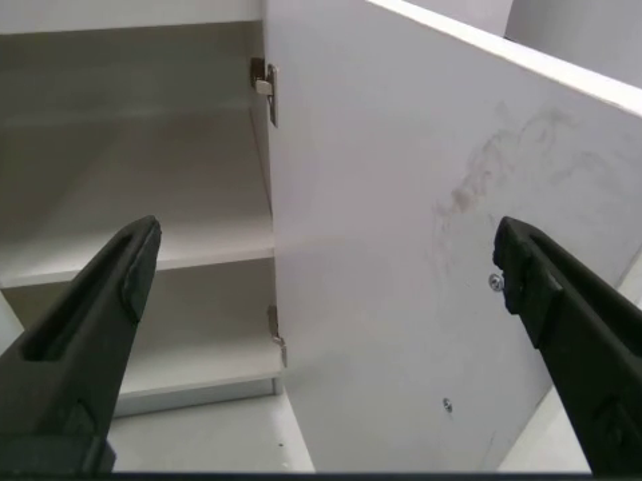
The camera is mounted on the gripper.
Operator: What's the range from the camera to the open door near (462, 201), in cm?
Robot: Approximately 18.9 centimetres.
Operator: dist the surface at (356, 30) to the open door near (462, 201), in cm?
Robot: About 11.7 centimetres.
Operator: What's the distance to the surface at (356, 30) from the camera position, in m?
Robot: 0.237 metres from the camera.
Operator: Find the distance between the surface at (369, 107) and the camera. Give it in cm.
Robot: It's roughly 24.6 centimetres from the lens.
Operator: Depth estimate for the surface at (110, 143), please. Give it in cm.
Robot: Maybe 77.6 centimetres.
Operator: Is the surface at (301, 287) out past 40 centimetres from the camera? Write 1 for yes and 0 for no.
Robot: 1
